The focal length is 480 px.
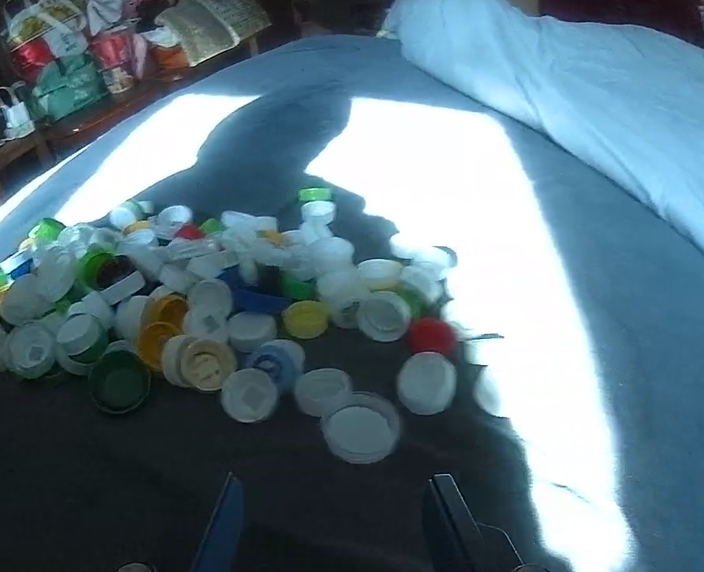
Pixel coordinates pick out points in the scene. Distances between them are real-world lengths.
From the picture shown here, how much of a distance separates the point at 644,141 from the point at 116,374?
631mm

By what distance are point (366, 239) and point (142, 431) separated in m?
0.245

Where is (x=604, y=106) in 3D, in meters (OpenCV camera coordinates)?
(0.367, -0.276, 0.591)

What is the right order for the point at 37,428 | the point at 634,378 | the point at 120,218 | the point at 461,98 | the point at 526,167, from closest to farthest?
the point at 37,428 < the point at 634,378 < the point at 120,218 < the point at 526,167 < the point at 461,98

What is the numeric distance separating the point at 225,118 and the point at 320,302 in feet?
1.593

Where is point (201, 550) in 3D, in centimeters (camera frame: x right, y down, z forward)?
(-2.9, 4.9, 7.6)

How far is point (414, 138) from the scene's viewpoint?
0.604 m

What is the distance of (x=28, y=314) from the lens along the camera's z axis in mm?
293

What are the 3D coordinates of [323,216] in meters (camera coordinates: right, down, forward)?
(-0.025, -0.064, 0.432)

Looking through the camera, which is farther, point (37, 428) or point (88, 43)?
point (88, 43)

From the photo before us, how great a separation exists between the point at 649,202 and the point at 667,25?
1.149 m

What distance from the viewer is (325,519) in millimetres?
210

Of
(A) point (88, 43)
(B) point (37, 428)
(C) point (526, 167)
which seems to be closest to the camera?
(B) point (37, 428)

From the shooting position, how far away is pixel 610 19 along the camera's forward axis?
115.0 cm

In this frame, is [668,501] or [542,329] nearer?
[668,501]

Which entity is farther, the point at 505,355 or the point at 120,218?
the point at 120,218

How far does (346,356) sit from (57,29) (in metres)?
1.531

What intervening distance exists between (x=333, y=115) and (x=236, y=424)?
1.765 ft

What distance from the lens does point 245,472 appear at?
230 mm

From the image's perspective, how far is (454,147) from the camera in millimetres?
583

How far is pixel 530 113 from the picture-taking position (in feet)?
2.076

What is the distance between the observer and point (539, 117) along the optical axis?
616 millimetres

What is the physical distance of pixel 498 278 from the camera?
372 millimetres
